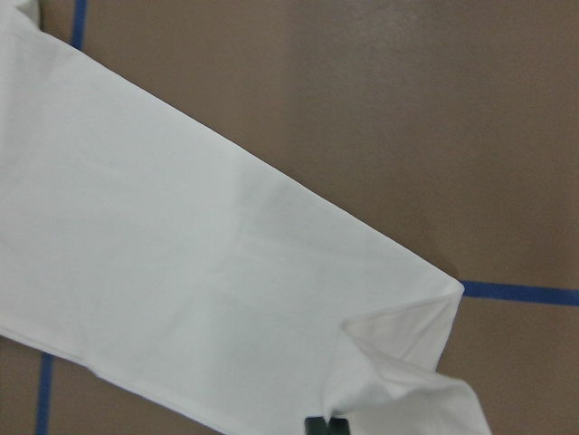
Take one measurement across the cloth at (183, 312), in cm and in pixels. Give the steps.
Actual size ≈ 18.4 cm
Endpoints: (133, 391), (276, 171)
Apparent size = √((276 − 133)² + (391 − 171)²) = 262 px
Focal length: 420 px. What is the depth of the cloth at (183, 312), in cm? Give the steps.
Depth = focal length × actual size ÷ apparent size = 420 × 18.4 ÷ 262 = 29.5 cm
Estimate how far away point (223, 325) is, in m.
0.287
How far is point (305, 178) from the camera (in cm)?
28.6
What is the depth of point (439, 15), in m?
0.280
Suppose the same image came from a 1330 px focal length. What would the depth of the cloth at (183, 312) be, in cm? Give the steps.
Depth = focal length × actual size ÷ apparent size = 1330 × 18.4 ÷ 262 = 93.4 cm
